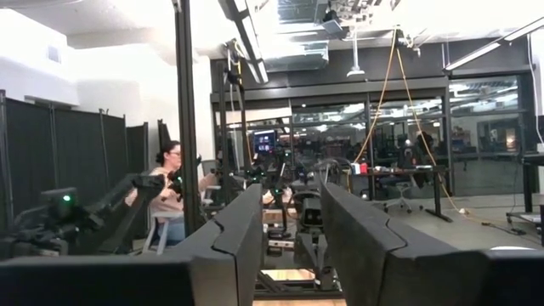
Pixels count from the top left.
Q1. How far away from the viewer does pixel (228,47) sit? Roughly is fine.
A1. Close to 422 cm.

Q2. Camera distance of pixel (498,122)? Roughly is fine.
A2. Its depth is about 439 cm.

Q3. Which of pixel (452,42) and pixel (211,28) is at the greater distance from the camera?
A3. Pixel (452,42) is the more distant one.

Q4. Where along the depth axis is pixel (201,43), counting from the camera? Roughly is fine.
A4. Its depth is about 413 cm.

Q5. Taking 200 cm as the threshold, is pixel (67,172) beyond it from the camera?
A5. yes

